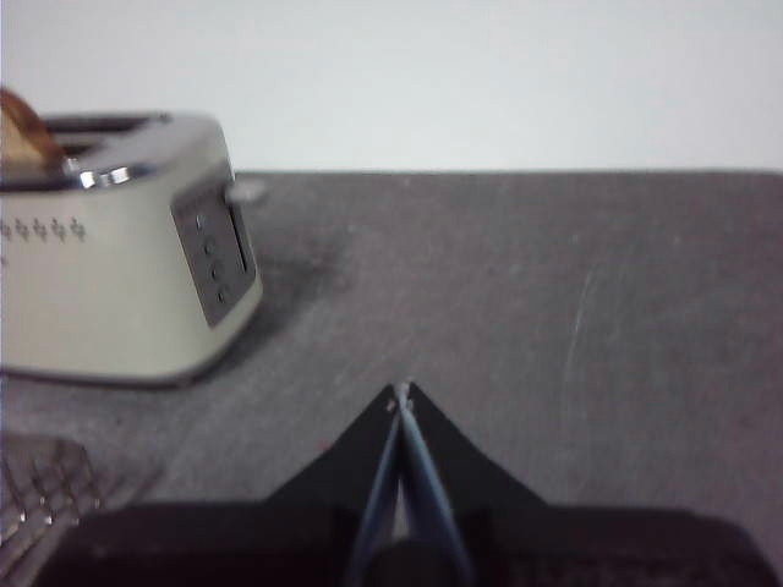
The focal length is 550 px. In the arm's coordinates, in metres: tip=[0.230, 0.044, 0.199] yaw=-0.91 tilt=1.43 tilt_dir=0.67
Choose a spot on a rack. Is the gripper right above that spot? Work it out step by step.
Rack: at (38, 497)
Where the gripper would land: below the picture
Gap right in the picture ≈ -0.234 m
Gap up in the picture ≈ 0.147 m
Picture right, in the arm's axes = (cos(yaw), sin(yaw)) = (cos(-0.91), sin(-0.91)) = (0.614, -0.790)
Picture up, in the arm's axes = (-sin(yaw), cos(yaw)) = (0.790, 0.614)
Move = gap right × picture right + gap up × picture up = -0.234 × (0.614, -0.790) + 0.147 × (0.790, 0.614) = (-0.028, 0.275) m
Goal = tip + move = (0.230, 0.044) + (-0.028, 0.275) = (0.202, 0.319) m
Distance to move = √((-0.028)² + 0.275²) = 0.276 m
Lined up (within 0.02 m)? 0.276 ≥ 0.02, so no
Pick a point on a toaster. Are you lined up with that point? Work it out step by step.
Toaster: at (116, 245)
Where the gripper would land: below the picture
Gap right in the picture ≈ -0.183 m
Gap up in the picture ≈ 0.226 m
Picture right, in the arm's axes = (cos(yaw), sin(yaw)) = (cos(-0.91), sin(-0.91)) = (0.614, -0.790)
Picture up, in the arm's axes = (-sin(yaw), cos(yaw)) = (0.790, 0.614)
Move = gap right × picture right + gap up × picture up = -0.183 × (0.614, -0.790) + 0.226 × (0.790, 0.614) = (0.066, 0.283) m
Goal = tip + move = (0.230, 0.044) + (0.066, 0.283) = (0.296, 0.327) m
Distance to move = √(0.066² + 0.283²) = 0.291 m
Lined up (within 0.02 m)? 0.291 ≥ 0.02, so no
